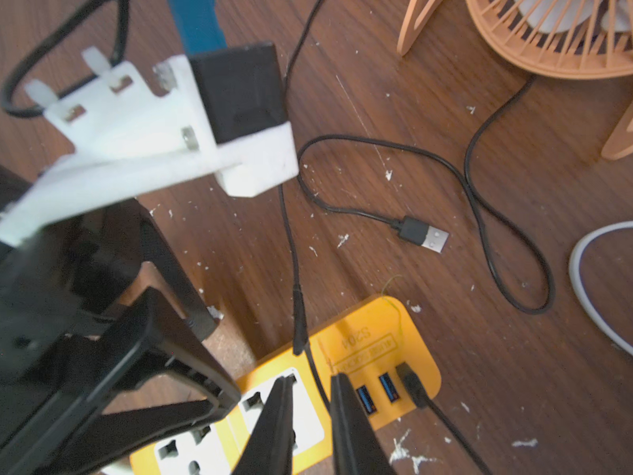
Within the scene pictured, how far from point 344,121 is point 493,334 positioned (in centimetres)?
15.1

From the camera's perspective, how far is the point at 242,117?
0.087 metres

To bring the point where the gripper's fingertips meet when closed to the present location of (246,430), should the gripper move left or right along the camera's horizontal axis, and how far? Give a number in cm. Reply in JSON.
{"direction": "left", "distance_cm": 2.9}

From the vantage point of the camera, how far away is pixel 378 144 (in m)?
0.180

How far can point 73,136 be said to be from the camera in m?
0.072

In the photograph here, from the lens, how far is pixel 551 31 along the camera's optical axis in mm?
152

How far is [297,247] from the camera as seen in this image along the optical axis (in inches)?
6.81

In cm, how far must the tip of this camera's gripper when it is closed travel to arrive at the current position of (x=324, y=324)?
5.5

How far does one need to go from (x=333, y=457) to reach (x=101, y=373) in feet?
0.211

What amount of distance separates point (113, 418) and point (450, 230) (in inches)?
7.23

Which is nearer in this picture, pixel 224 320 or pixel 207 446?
pixel 207 446

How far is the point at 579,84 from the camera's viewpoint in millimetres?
176

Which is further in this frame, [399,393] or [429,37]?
[429,37]

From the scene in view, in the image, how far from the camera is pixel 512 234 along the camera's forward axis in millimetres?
165

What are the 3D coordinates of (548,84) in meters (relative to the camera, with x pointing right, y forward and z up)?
(0.145, 0.178, 0.090)

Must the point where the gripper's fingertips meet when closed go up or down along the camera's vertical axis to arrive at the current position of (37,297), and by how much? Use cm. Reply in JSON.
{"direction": "up", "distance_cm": 3.9}

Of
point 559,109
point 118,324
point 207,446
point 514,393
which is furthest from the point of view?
point 559,109

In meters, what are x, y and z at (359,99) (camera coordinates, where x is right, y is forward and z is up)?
(0.029, 0.186, 0.088)

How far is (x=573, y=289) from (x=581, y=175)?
0.063 m

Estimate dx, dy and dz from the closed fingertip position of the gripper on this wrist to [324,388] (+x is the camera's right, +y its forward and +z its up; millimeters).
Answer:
(9, 37, -18)

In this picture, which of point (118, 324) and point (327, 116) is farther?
point (327, 116)

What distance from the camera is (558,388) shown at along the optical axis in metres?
0.151

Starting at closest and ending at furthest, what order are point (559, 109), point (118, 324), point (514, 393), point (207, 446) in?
1. point (118, 324)
2. point (207, 446)
3. point (514, 393)
4. point (559, 109)

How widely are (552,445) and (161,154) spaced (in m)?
0.223

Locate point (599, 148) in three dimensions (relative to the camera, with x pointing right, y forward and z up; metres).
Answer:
(0.167, 0.169, 0.049)

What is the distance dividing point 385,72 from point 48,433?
0.229 m

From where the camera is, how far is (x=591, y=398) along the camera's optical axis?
0.490 feet
